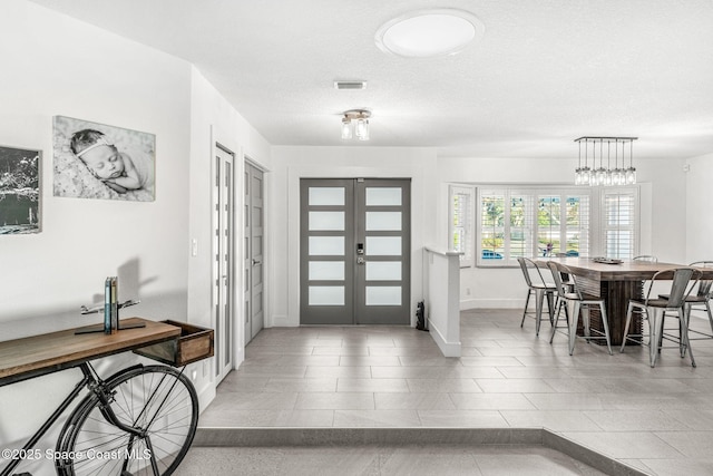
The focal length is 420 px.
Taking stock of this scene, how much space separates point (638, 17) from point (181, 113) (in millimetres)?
2688

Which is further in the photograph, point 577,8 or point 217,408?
point 217,408

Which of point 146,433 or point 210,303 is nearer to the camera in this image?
point 146,433

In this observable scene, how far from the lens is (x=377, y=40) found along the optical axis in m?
2.44

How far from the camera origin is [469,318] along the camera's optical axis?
242 inches

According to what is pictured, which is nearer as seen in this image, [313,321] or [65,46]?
[65,46]

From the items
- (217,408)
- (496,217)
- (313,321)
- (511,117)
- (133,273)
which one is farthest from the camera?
(496,217)

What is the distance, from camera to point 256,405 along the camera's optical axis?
10.3 feet

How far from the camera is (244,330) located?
14.7 feet

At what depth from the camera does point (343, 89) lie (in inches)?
131

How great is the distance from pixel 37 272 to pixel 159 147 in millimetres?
984

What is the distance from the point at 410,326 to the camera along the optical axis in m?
5.68

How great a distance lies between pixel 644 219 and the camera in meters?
6.60

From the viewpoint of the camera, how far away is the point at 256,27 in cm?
231

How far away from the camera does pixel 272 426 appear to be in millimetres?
2801

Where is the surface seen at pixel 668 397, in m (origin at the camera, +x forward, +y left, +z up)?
(3.26, -2.43, -1.24)

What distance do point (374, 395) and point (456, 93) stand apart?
2.52 m

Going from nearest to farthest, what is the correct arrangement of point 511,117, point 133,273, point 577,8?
1. point 577,8
2. point 133,273
3. point 511,117

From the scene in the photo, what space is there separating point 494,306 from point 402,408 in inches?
163

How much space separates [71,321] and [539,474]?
2.73m

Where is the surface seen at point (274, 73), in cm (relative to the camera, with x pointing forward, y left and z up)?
(299, 58, 117)

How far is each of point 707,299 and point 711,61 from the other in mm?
2738

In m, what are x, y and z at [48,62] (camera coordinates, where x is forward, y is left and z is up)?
(2.10, 1.54, 0.87)
